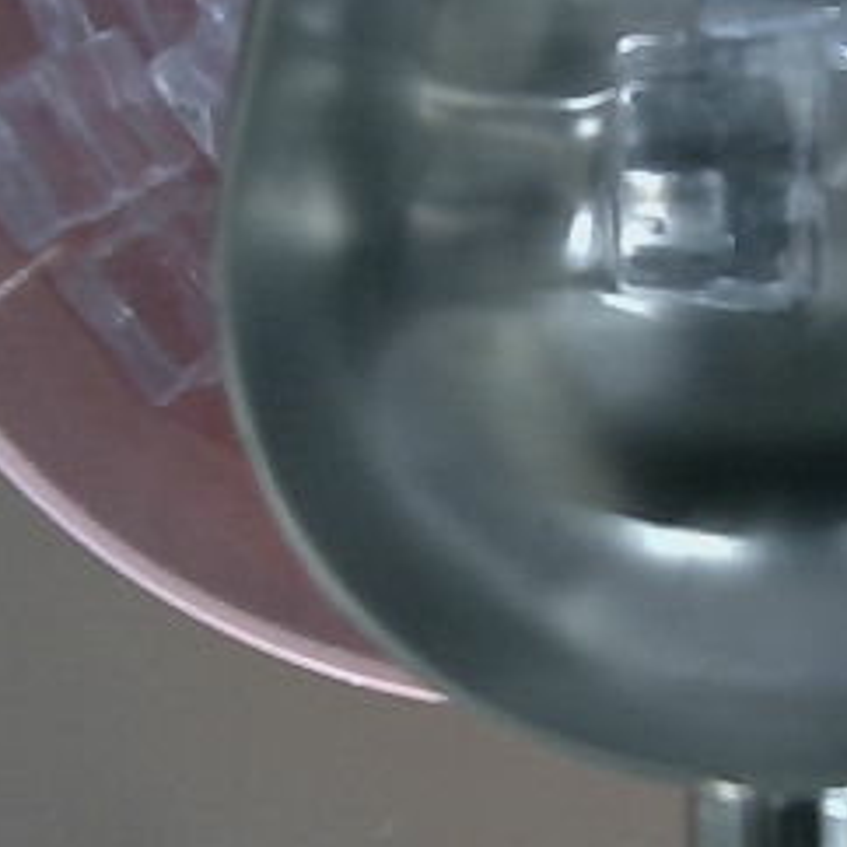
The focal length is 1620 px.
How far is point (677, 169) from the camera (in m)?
0.14
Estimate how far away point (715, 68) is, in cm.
14.4
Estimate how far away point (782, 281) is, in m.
0.14
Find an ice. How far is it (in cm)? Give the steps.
Location: (64, 138)
Edges: (31, 64), (106, 214)
Apparent span = sqrt((106 - 31)**2 + (214 - 64)**2) = 168 px
Actual span ~ 2.2 cm
Distance = focal length * actual span / apparent span = 1620 * 2.2 / 168 = 21.2 cm
